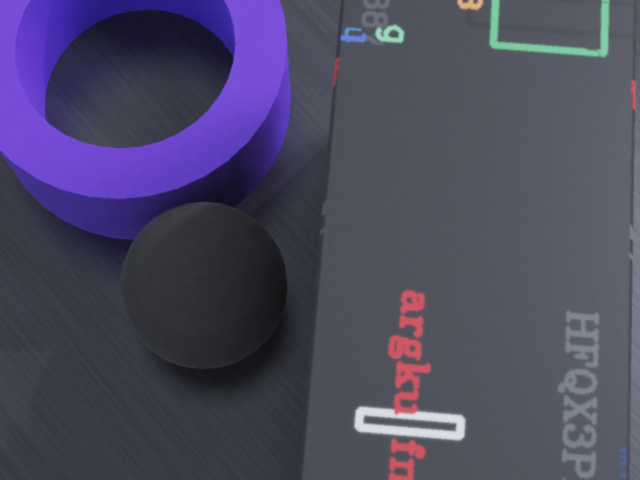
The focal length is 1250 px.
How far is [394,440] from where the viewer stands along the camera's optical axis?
0.239m

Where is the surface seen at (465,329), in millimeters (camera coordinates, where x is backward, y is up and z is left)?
(-246, -18, -29)

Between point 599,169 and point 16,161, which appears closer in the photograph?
point 599,169

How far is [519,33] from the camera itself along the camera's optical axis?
0.865ft

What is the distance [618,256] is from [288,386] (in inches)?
8.39

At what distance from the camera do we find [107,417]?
442mm

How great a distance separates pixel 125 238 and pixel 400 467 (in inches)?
9.53

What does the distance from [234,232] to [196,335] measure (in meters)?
0.036

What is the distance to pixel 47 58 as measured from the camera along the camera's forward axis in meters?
0.471

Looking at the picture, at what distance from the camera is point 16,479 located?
436mm

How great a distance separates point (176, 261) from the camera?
0.400 meters

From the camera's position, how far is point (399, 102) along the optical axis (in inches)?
10.21

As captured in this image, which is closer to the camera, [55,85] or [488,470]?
[488,470]

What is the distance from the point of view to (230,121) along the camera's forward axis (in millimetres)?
422

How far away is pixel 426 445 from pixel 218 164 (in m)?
0.197

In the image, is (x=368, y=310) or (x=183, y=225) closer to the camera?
(x=368, y=310)

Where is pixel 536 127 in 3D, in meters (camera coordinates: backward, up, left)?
(-0.258, 0.023, -0.045)

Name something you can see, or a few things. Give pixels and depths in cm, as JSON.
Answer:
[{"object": "ball", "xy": [203, 285], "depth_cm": 39.8}]
